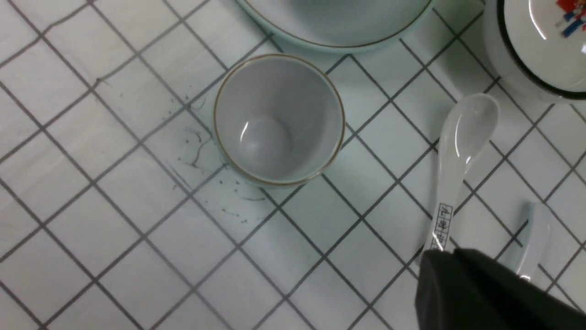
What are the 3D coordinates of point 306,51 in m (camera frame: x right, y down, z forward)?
(0.003, -0.091, 0.314)

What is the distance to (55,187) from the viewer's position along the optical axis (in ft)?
0.885

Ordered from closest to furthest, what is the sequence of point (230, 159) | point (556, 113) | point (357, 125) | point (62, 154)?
point (230, 159), point (62, 154), point (357, 125), point (556, 113)

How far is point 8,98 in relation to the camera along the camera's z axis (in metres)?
0.271

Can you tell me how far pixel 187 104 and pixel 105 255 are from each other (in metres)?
0.114

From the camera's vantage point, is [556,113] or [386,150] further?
[556,113]

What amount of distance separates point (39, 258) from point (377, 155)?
0.784 ft

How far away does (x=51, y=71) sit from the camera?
0.912 ft

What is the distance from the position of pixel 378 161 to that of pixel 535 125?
0.141 m

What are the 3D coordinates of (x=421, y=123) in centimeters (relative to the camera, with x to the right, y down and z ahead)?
(9.4, -3.8, 32.5)

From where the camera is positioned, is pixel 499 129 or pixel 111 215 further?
pixel 499 129

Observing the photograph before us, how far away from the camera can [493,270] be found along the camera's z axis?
96 mm

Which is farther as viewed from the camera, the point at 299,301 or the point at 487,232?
the point at 487,232

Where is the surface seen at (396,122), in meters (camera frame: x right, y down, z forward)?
(0.074, -0.039, 0.322)

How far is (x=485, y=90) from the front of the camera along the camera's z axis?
1.115ft

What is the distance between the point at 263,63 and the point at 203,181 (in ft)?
0.327

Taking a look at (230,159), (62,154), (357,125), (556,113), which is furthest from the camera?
(556,113)

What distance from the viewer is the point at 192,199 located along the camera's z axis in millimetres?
285

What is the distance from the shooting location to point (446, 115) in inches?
13.00

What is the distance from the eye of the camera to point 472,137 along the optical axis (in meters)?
0.316

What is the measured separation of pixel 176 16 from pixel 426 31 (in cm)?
19.5

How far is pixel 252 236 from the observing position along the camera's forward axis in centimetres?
29.0

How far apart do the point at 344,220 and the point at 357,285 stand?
4.8cm
